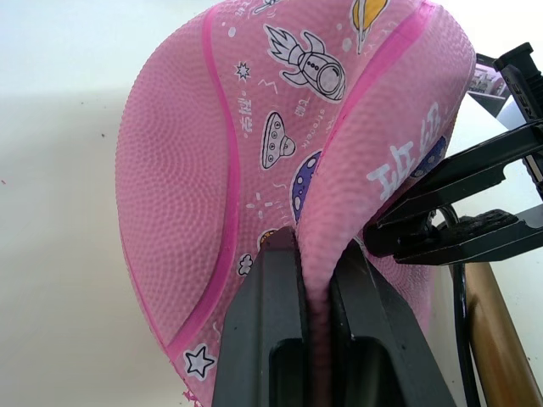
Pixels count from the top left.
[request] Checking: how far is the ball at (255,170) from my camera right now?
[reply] ~112 millimetres
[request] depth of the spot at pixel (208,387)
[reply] ~86 millimetres
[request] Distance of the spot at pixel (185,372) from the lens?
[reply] ~88 millimetres
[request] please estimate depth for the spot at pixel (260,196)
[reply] ~110 millimetres
